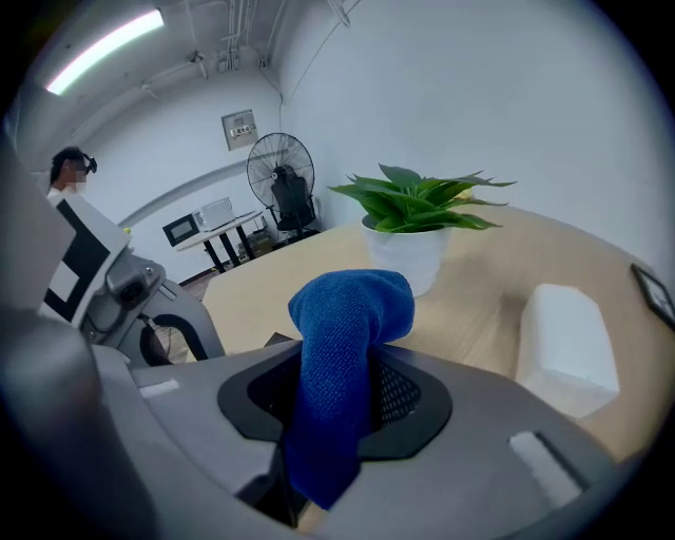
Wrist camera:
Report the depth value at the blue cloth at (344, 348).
70 millimetres

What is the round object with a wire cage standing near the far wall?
A fan

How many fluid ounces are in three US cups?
24 fluid ounces

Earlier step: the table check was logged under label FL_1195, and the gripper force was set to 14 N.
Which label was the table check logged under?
FL_1195

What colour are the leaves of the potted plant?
Green

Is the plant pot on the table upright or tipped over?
The plant pot is standing upright.

